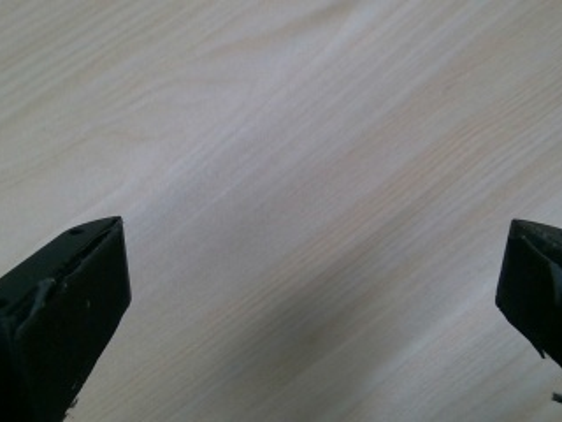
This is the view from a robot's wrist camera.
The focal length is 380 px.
Operator: What's the camera depth reading for the spot at pixel [561, 159]?
Robot: 15.6 cm
Operator: Need to know if the spot at pixel [25, 171] is further from the camera than the spot at pixel [533, 243]. Yes or no?
Robot: yes
Operator: The spot at pixel [187, 326] and the spot at pixel [178, 64]: which one is nearer to the camera?
Robot: the spot at pixel [187, 326]
Operator: What's the camera's distance to the spot at pixel [346, 18]?
Robot: 17.5 cm
